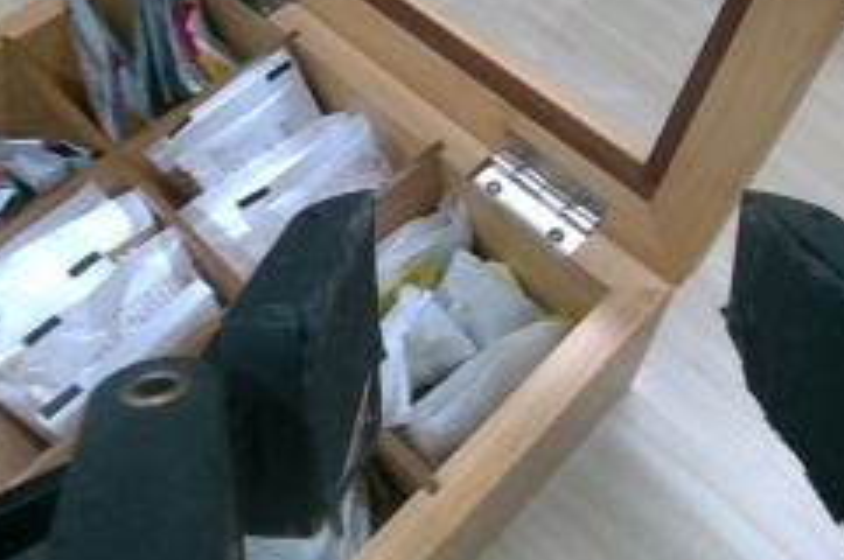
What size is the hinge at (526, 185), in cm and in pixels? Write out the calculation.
Physical size ≈ 3.7 cm
Opposite edges: (491, 158), (589, 232)
Size in pixels = √((589 − 491)² + (232 − 158)²) = 123 px
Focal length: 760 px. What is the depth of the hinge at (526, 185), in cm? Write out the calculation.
Distance = focal length × physical size ÷ size in pixels = 760 × 3.7 ÷ 123 = 22.9 cm
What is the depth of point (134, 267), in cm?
21.8
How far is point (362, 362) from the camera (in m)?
0.09
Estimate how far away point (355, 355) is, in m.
0.08
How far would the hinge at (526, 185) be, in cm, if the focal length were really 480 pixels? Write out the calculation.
Distance = focal length × physical size ÷ size in pixels = 480 × 3.7 ÷ 123 = 14.4 cm
